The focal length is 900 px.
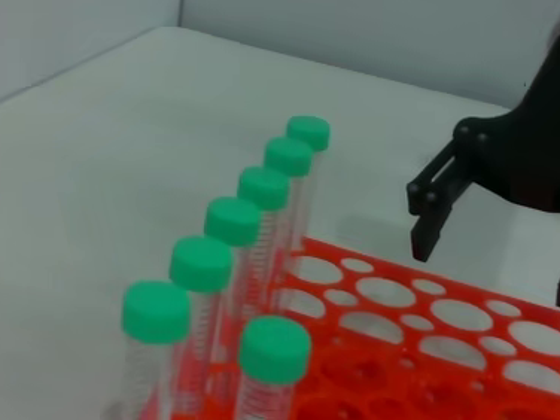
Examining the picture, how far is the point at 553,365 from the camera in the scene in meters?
0.403

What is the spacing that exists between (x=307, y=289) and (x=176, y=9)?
2.005 feet

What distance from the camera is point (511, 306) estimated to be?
45.1 cm

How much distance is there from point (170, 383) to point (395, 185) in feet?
1.419

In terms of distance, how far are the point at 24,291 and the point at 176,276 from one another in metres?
0.203

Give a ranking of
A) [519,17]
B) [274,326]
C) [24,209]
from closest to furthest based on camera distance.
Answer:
1. [274,326]
2. [24,209]
3. [519,17]

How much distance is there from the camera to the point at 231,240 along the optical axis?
331 mm

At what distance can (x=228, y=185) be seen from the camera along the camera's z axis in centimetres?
64.0

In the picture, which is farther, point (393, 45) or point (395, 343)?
point (393, 45)

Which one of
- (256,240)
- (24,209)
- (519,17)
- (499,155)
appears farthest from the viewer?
(519,17)

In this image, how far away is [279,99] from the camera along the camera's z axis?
2.689 feet

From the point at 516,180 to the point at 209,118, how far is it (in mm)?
330

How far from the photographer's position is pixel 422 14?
909 mm

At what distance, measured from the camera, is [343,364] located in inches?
14.64

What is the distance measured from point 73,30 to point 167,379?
0.549 metres

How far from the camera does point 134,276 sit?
508 mm

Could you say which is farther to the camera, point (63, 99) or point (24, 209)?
point (63, 99)

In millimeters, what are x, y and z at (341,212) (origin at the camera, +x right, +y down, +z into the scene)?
(43, 2, 634)

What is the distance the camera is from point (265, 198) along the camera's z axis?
361mm

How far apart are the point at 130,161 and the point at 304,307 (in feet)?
0.866

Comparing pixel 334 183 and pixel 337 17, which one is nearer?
pixel 334 183

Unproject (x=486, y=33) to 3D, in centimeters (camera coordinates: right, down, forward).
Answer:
(19.8, -16.9, 90.2)

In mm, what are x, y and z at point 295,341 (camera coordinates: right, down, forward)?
(5, 39, 264)
